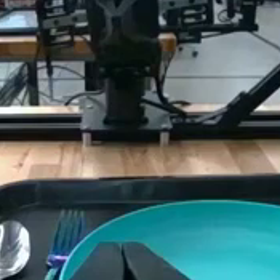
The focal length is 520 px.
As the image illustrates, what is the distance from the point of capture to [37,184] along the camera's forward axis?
52.6 cm

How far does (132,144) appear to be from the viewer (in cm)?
71.6

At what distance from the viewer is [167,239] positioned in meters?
0.445

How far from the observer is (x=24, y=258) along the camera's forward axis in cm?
42.3

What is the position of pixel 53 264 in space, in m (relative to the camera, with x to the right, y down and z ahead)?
(-0.072, 0.104, 0.419)

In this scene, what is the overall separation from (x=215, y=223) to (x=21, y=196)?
19.8cm

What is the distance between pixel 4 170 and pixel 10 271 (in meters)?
0.235

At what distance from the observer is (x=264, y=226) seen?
1.483 ft

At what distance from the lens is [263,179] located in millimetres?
540

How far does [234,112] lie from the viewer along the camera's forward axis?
73.7 cm

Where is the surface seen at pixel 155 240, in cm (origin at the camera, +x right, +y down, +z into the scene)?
(1.2, 8.6, 44.0)

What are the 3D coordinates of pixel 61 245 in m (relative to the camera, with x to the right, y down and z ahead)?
(-0.071, 0.094, 0.454)

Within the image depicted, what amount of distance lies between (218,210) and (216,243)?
0.031 metres

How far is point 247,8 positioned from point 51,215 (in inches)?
59.75

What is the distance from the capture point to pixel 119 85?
726mm

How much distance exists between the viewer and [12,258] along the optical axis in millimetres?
422
